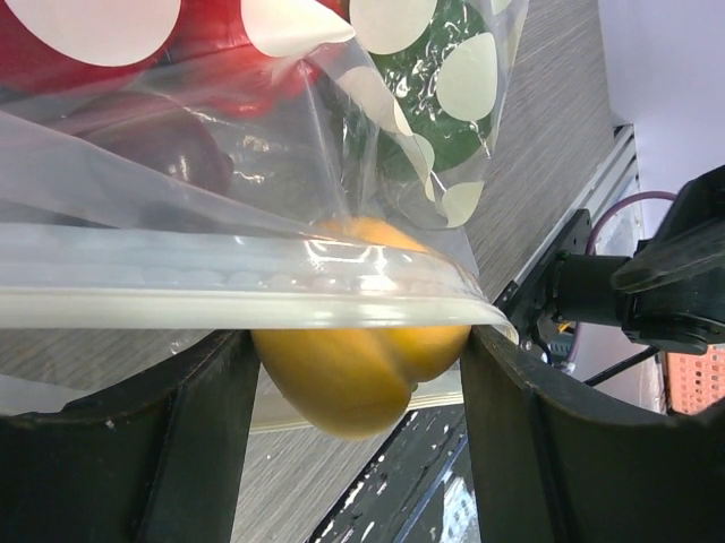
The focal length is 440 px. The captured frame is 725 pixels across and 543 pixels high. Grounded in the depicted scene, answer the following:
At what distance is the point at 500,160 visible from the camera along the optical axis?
34.9 centimetres

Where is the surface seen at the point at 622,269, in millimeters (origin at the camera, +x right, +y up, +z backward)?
(71, 1, -121)

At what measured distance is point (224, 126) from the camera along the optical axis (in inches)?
6.25

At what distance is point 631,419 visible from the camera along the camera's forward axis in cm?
6.3

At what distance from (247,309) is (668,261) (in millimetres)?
105

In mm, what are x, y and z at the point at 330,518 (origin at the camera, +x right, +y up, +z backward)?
(-18, -135, -243)

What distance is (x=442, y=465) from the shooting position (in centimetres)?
31.5

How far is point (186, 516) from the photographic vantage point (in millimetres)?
86

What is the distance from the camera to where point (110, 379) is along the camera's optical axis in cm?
16.1

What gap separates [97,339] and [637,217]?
0.673 m

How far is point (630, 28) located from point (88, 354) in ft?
2.086

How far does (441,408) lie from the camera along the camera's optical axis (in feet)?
1.020

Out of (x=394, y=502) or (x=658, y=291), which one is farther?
(x=658, y=291)

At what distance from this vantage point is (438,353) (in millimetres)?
115

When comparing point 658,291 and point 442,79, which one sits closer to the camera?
point 442,79

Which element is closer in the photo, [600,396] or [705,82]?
[600,396]

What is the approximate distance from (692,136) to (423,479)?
0.547m

